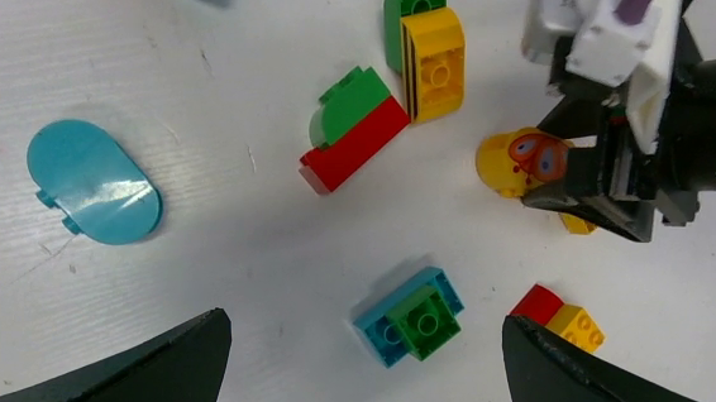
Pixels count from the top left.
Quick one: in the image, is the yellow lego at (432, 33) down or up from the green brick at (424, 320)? Up
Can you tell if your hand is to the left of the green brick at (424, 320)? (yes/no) Yes
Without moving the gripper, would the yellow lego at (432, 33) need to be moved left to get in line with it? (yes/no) Yes
